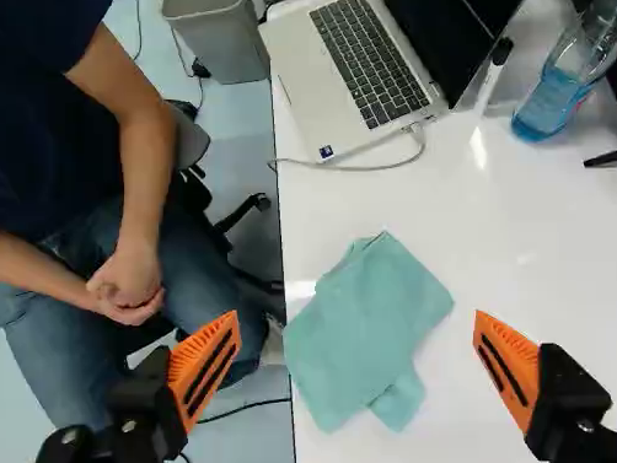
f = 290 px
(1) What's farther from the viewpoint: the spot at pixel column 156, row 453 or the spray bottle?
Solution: The spray bottle.
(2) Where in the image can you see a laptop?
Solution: column 348, row 69
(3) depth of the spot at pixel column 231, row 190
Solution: 1.456 m.
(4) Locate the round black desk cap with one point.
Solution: Can't see any round black desk cap.
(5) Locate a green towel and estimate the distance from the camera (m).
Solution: column 368, row 330, 0.348 m
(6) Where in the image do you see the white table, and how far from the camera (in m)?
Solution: column 525, row 236, 0.360 m
